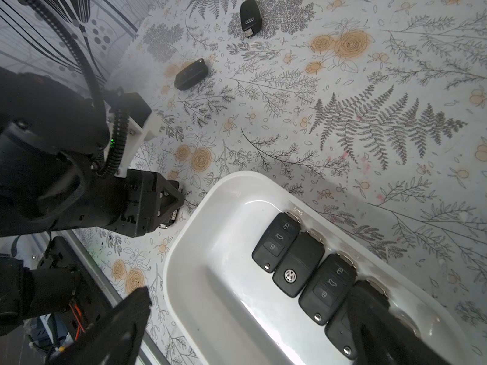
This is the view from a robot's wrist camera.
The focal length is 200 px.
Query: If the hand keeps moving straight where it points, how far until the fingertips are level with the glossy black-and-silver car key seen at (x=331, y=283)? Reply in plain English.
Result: Counting only the direction the gripper points, the glossy black-and-silver car key seen at (x=331, y=283) is ahead of the jaw tips by 81 mm.
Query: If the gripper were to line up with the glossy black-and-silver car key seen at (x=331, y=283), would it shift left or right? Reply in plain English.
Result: From the hand's current position, the glossy black-and-silver car key seen at (x=331, y=283) is to the right.
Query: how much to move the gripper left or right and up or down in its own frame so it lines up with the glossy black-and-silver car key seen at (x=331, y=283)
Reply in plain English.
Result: To center the glossy black-and-silver car key seen at (x=331, y=283) on the tool axis, the gripper moves 83 mm to the right and 90 mm down.
